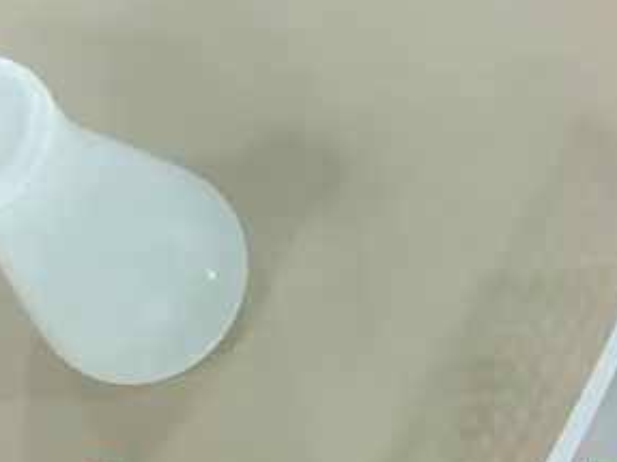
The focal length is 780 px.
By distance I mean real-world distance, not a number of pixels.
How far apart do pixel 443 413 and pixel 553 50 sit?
191mm

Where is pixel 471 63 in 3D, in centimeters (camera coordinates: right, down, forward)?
(8.1, -8.5, 38.0)

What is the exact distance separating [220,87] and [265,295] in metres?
0.112

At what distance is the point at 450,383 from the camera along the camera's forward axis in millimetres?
333

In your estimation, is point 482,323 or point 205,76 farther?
point 205,76

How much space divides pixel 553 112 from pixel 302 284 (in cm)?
14.9

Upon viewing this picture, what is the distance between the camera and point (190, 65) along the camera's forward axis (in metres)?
0.398

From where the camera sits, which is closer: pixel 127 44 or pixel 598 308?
pixel 598 308

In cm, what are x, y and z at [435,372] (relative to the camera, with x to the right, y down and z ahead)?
(5.6, 6.2, 33.5)

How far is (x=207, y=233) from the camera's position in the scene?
31.9 cm

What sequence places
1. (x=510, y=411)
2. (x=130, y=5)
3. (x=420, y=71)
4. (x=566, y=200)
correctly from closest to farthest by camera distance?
(x=510, y=411)
(x=566, y=200)
(x=420, y=71)
(x=130, y=5)

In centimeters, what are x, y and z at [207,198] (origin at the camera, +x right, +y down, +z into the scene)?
(-4.3, -1.4, 33.2)

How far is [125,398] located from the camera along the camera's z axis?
347mm

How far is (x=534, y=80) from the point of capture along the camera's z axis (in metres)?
0.374

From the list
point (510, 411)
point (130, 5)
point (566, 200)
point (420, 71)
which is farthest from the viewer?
point (130, 5)

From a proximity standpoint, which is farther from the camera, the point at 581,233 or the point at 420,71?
the point at 420,71

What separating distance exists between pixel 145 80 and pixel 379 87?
0.122 metres

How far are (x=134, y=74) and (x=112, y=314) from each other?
0.165 m

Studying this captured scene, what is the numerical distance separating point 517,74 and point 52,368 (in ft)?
0.882

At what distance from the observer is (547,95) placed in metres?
0.371

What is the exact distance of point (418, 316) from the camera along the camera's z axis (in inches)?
13.52

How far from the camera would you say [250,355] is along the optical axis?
0.347 meters

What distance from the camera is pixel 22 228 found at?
0.223 meters
